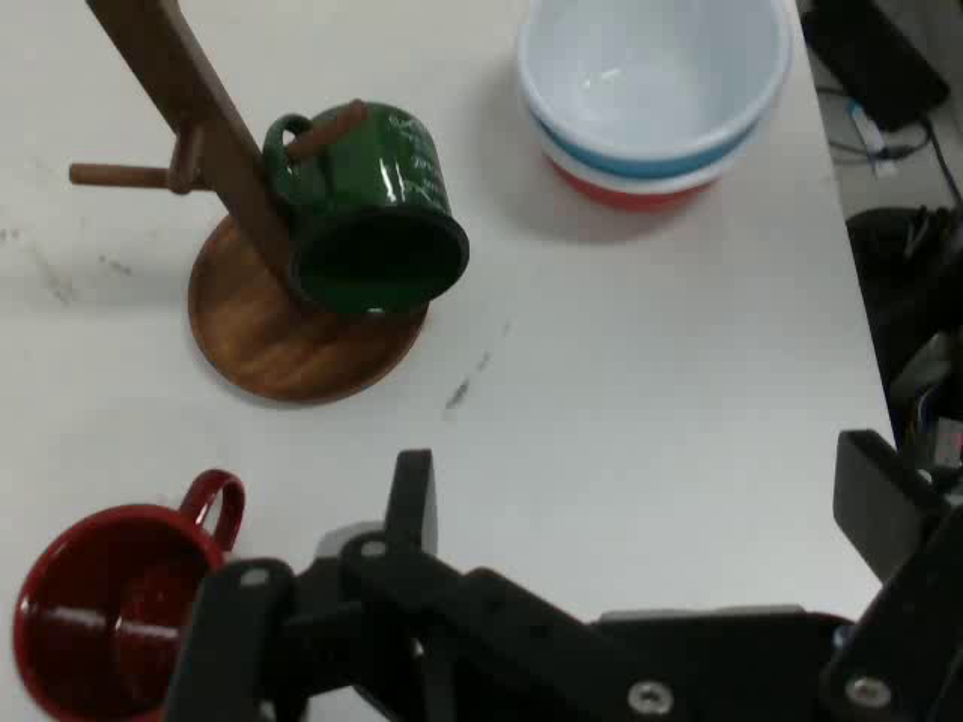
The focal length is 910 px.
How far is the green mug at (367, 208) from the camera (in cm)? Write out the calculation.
Physical size ≈ 7.8 cm
Edge pixels: (292, 225), (446, 191)
Size in the image = √((446 - 292)² + (225 - 191)²) = 158 px
Distance from the camera = focal length · physical size / size in the image = 910 · 7.8 / 158 = 44.9 cm
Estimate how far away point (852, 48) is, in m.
1.328
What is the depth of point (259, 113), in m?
0.602
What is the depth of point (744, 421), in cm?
51.1
